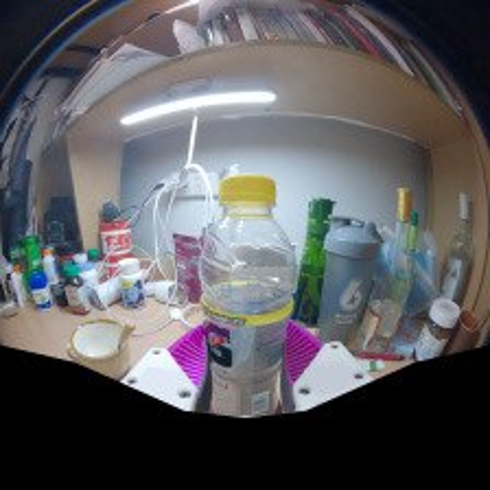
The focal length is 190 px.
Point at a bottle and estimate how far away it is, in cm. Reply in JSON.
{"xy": [248, 296], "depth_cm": 9.1}
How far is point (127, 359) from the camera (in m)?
0.181
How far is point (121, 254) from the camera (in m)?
0.476
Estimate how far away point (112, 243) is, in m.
0.450
